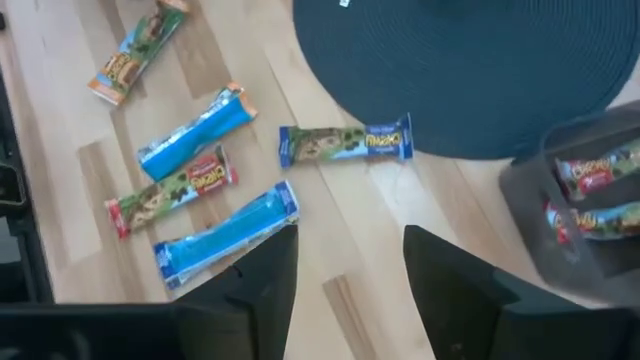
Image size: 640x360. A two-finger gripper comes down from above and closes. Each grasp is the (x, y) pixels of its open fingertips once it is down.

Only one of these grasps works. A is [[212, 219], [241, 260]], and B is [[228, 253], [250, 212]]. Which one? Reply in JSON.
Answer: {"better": "A", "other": "too_narrow"}

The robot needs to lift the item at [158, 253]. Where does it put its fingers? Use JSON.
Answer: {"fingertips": [[221, 212], [243, 261]]}

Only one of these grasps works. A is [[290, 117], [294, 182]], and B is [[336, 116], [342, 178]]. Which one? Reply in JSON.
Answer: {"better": "B", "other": "off_balance"}

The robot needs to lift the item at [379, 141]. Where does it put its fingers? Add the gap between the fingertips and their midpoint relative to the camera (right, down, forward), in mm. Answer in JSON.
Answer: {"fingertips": [[342, 121], [347, 171]], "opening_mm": 52, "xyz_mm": [24, -36, 323]}

